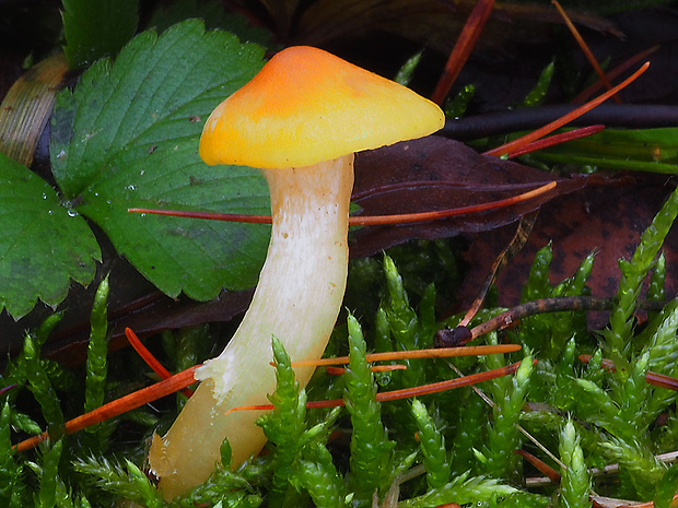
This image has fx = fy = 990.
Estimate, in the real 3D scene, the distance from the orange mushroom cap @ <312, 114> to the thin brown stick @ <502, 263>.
Close to 35mm.
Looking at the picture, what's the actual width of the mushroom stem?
Around 7mm, I'd say.
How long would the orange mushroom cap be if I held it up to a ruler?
Probably 18mm.
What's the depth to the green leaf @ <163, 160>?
Estimated at 97mm.
